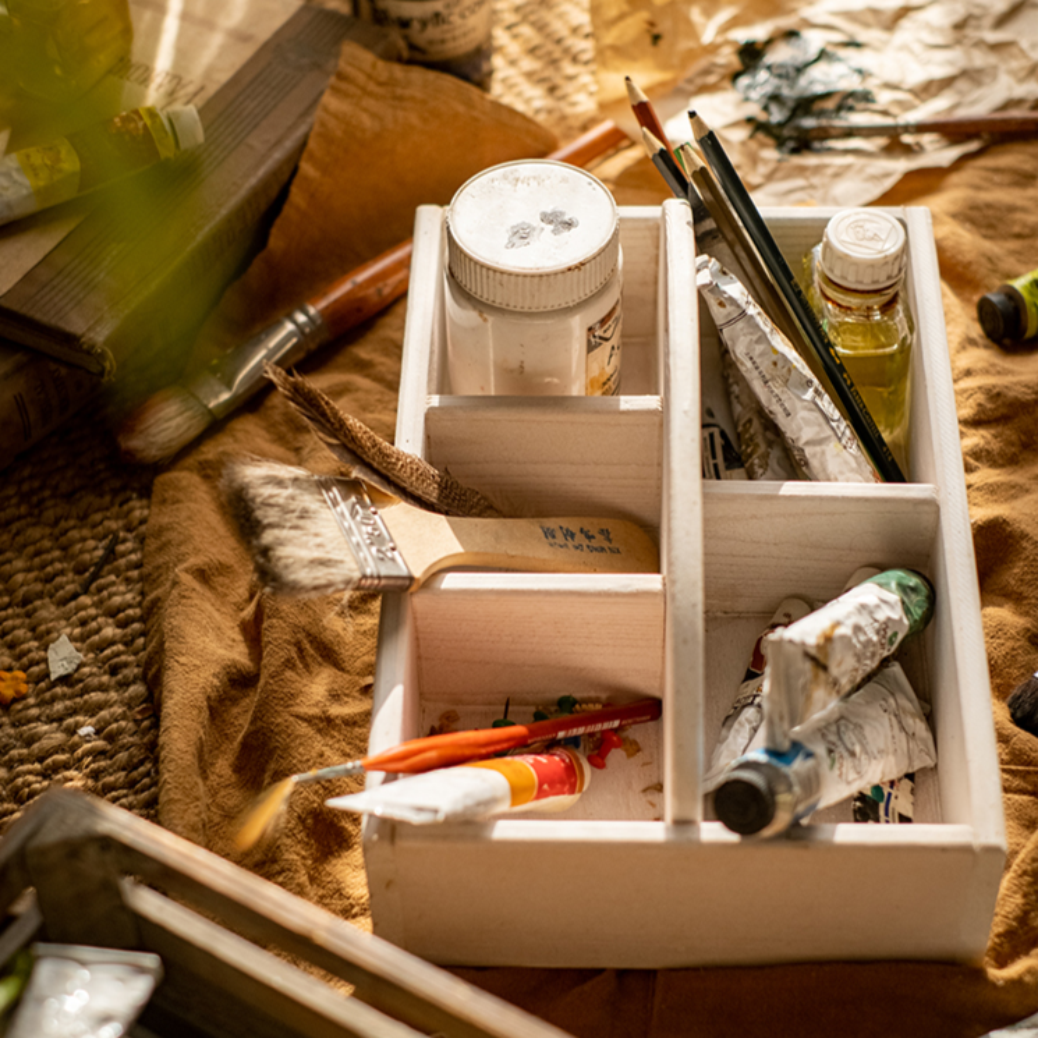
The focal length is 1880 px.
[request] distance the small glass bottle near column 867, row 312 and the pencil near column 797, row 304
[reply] Close to 1.1 inches.
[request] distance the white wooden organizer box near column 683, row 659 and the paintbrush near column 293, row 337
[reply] Close to 13.1 inches.
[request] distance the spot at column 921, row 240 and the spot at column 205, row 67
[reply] Close to 14.7 inches.
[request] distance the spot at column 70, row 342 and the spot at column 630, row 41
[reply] Close to 14.4 inches.
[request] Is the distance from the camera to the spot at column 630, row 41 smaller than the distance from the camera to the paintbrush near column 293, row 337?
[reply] No
